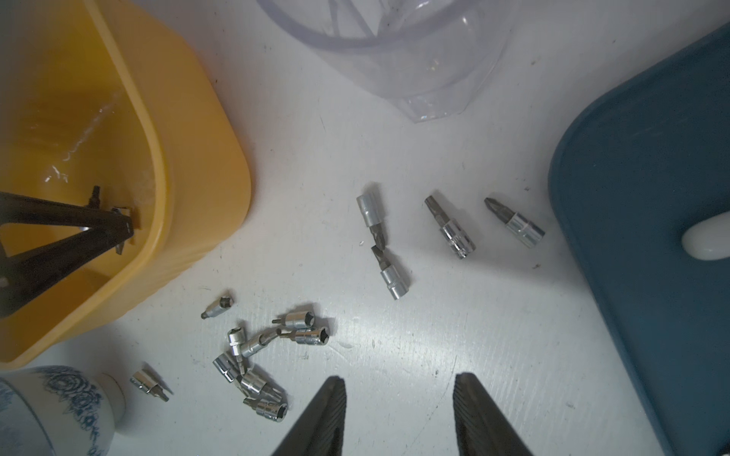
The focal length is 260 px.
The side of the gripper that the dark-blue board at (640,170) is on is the right.
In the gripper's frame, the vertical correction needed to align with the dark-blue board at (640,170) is 6.0 cm up.
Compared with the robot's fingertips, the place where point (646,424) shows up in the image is lower.
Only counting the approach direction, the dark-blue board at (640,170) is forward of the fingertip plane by 6.0 cm.
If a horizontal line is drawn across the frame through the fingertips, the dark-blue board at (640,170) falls above it.
